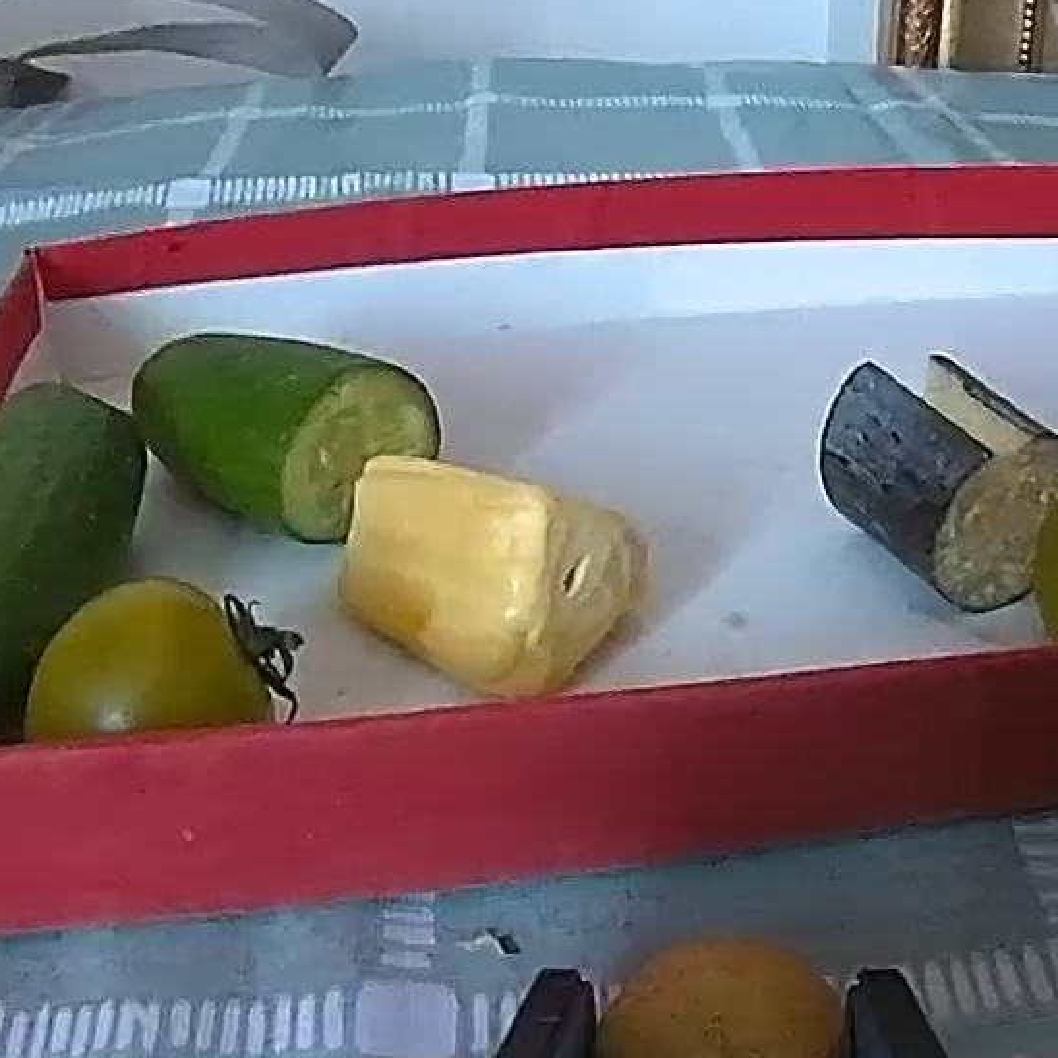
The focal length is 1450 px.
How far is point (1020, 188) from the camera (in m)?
0.35
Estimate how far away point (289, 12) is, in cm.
52.3
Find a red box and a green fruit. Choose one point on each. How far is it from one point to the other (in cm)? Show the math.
Red box: at (469, 790), depth ≈ 17.8 cm
Green fruit: at (275, 432), depth ≈ 23.4 cm
Offset in the image plane ≈ 7.0 cm
Depth offset = 23.4 - 17.8 = 5.6 cm
Total distance = sqrt(offset in the image plane^2 + depth offset^2) = sqrt(7.0^2 + 5.6^2) = 9.0 cm
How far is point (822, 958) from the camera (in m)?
0.19
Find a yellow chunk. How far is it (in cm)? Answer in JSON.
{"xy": [492, 581], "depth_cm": 20.9}
